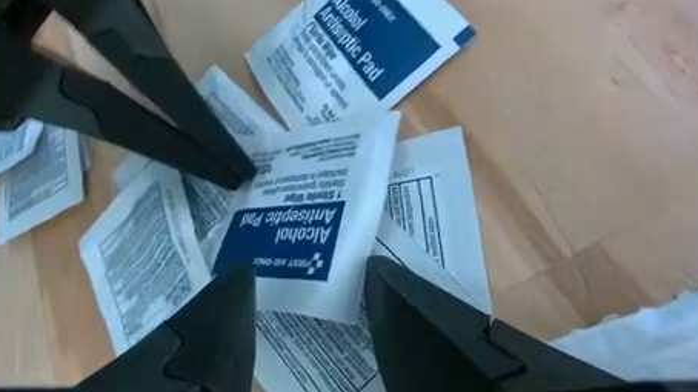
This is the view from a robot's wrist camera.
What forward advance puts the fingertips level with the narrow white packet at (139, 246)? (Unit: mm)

45 mm

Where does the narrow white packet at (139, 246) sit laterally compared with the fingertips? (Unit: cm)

left 5.3 cm

